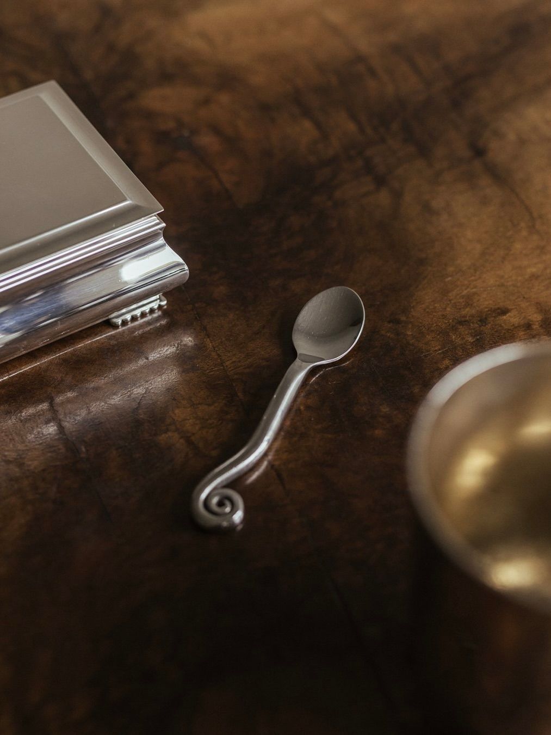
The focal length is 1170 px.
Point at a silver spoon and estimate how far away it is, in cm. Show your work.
Pixel: (312, 350)
Opposite edges: (202, 526), (352, 290)
Size in the image = √((352 − 202)² + (526 − 290)²) = 280 px
Physical size ≈ 9.1 cm
Distance from the camera = focal length × physical size / size in the image = 1170 × 9.1 / 280 = 38.0 cm
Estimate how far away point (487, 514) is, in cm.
33.0
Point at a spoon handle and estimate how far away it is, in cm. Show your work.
Pixel: (213, 487)
Opposite edges: (203, 527), (304, 362)
Size in the image = √((304 − 203)² + (527 − 362)²) = 193 px
Physical size ≈ 5.9 cm
Distance from the camera = focal length × physical size / size in the image = 1170 × 5.9 / 193 = 35.8 cm
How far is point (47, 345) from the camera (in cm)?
40.0
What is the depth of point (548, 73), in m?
0.503
